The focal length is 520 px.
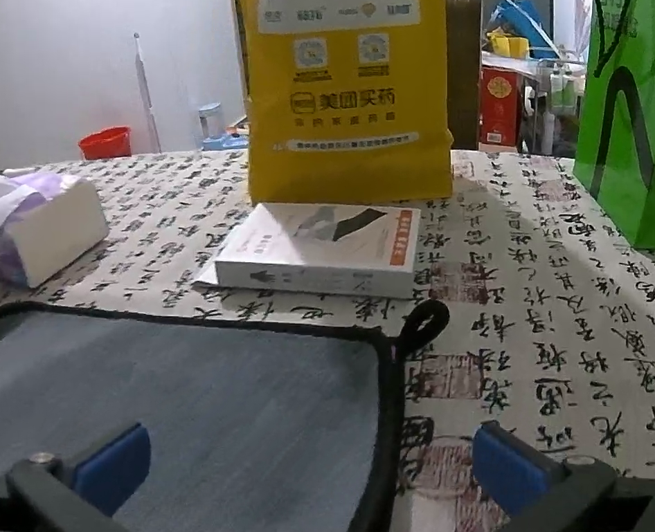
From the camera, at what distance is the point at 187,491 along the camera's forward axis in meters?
0.186

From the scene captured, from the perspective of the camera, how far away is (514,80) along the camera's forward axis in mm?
1655

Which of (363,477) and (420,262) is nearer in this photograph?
(363,477)

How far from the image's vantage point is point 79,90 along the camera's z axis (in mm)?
2716

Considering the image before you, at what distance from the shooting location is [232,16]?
3.162 metres

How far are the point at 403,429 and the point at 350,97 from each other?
0.835ft

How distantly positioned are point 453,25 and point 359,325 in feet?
2.987

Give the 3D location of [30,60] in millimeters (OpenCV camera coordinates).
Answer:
(-1837, -1331, 2654)

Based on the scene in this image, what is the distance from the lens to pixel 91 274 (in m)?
0.387

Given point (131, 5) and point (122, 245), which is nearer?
point (122, 245)

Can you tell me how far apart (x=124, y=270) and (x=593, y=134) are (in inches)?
17.30

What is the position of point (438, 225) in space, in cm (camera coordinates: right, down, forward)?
(8.9, -3.4, 40.9)

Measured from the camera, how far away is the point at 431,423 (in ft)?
0.764

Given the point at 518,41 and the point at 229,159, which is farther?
the point at 518,41

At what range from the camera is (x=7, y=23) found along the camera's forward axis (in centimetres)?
254.0

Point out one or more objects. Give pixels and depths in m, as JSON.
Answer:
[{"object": "tall yellow paper bag", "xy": [345, 37], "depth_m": 0.351}, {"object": "white flat box", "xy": [320, 250], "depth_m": 0.337}]

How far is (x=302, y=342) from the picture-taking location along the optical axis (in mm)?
275

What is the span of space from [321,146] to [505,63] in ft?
5.210
